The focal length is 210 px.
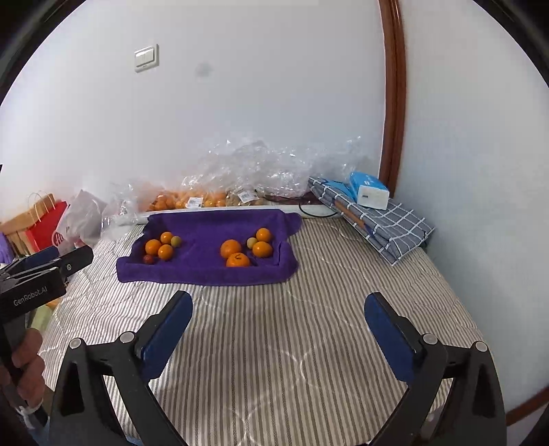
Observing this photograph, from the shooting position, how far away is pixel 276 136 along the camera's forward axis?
1.998 feet

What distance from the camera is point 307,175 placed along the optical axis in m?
0.576

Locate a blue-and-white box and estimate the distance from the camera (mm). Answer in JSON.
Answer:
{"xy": [369, 190], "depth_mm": 502}

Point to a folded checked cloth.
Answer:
[388, 220]

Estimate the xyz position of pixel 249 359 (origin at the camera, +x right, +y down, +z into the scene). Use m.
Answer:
(-0.040, 0.172, 0.251)

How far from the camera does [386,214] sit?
0.511 meters

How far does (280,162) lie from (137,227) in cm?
46.9

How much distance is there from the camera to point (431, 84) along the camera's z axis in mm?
360

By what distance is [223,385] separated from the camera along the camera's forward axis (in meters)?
0.216

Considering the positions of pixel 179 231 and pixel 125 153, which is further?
pixel 125 153

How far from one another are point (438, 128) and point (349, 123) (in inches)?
11.58

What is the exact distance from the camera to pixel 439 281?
347 mm

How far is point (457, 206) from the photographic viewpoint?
1.251ft

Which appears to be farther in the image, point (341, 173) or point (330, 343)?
point (341, 173)

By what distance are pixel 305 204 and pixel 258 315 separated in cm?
33.3

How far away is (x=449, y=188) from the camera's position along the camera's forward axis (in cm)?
40.5

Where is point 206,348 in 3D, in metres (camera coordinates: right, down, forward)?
(-0.105, 0.166, 0.261)

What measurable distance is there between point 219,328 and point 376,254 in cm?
34.9

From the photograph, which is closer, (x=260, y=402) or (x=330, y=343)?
(x=260, y=402)
